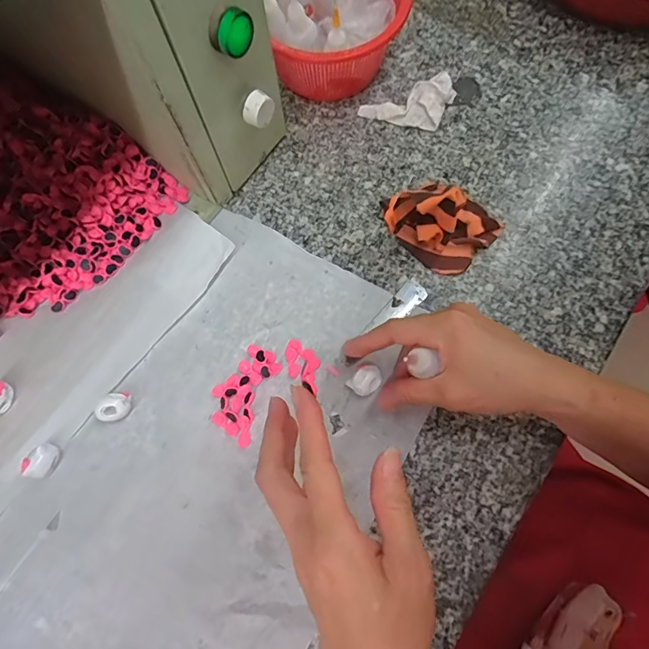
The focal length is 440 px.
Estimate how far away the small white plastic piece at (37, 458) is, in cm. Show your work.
Endpoints: (23, 476), (57, 446)
True size ≈ 3.5 cm
Apparent size = √((57 - 23)² + (476 - 446)²) = 45 px
Distance = focal length × true size / apparent size = 440 × 3.5 / 45 = 34.2 cm
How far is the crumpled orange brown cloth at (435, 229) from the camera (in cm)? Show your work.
Endpoints: (389, 198), (466, 271)
True size ≈ 9.0 cm
Apparent size = √((466 - 389)² + (271 - 198)²) = 106 px
Distance = focal length × true size / apparent size = 440 × 9.0 / 106 = 37.4 cm
